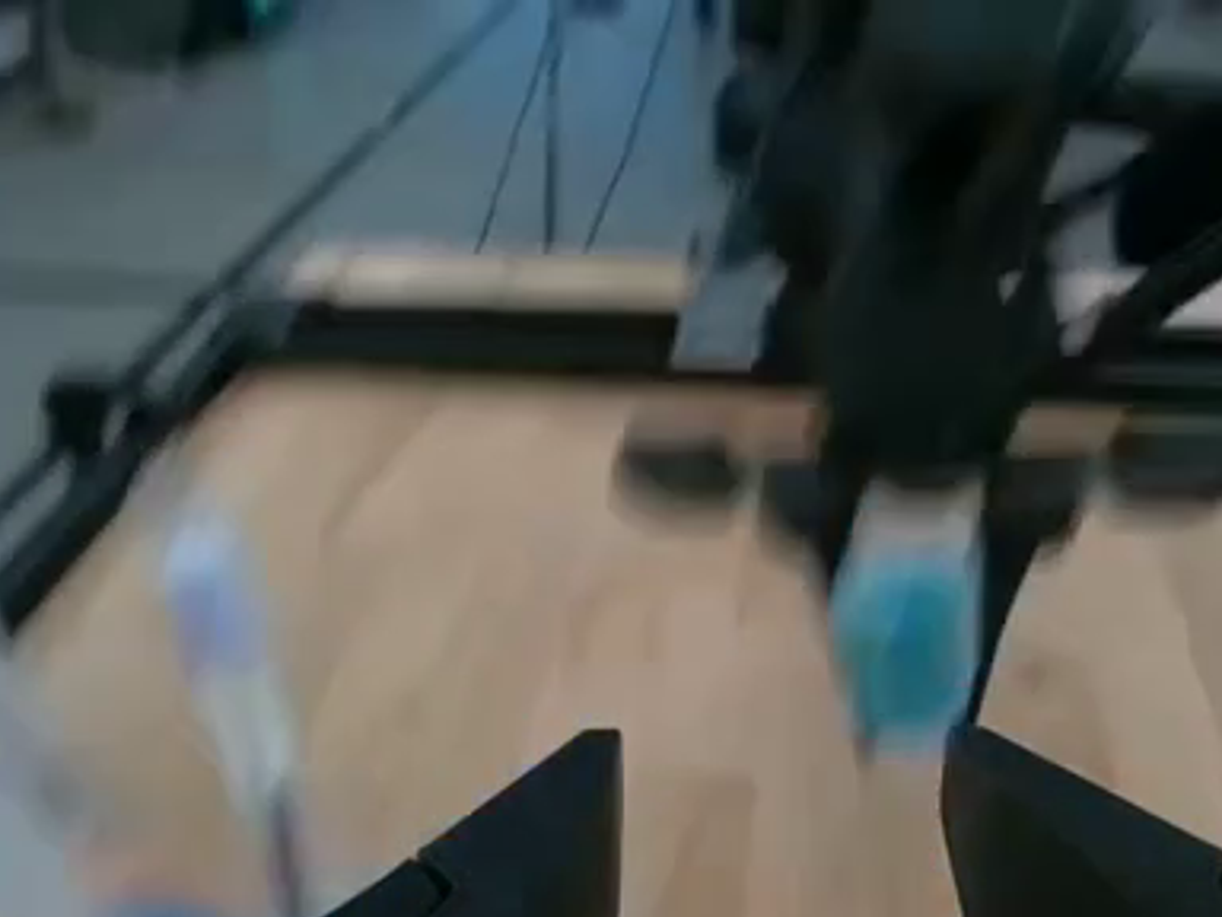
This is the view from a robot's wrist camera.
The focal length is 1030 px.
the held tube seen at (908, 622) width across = 1.6 inches
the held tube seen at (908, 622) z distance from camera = 11.1 inches
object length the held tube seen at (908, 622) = 3.0 inches
